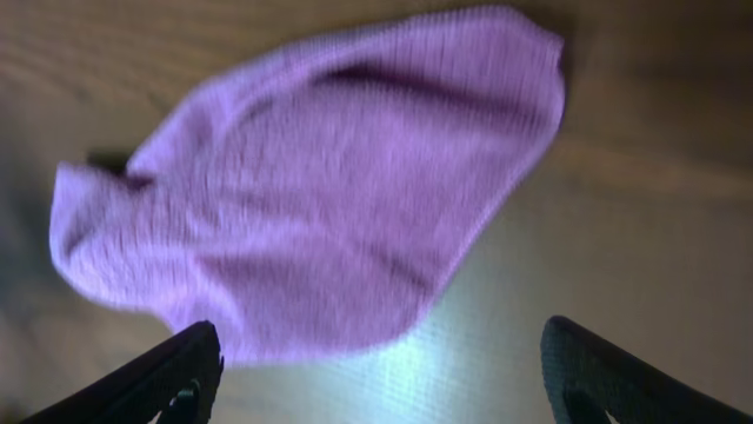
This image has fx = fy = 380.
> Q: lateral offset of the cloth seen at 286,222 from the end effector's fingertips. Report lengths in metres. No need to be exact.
Left 0.05m.
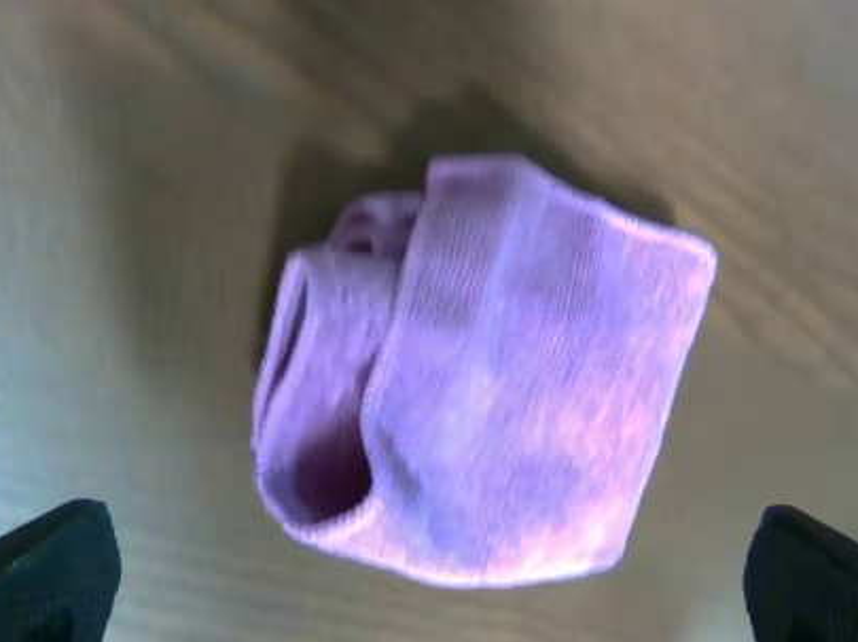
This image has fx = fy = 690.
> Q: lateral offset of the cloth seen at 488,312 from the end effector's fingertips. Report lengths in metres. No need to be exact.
Right 0.02m.
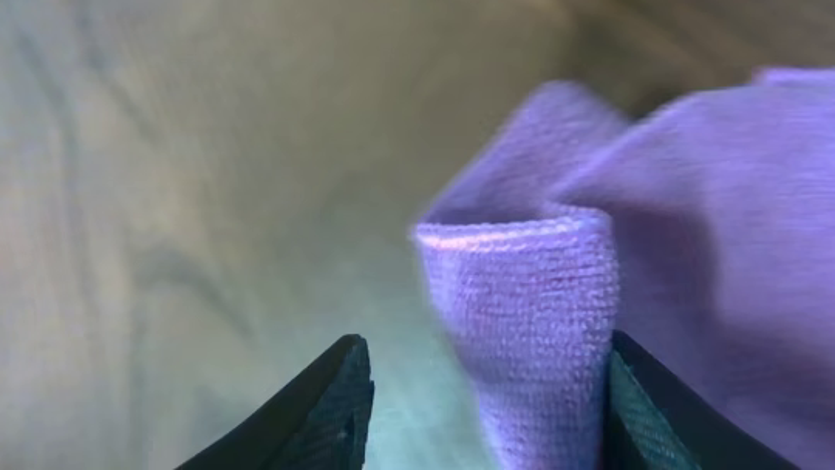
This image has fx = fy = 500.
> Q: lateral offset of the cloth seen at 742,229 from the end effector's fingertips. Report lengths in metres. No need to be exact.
Right 0.08m.
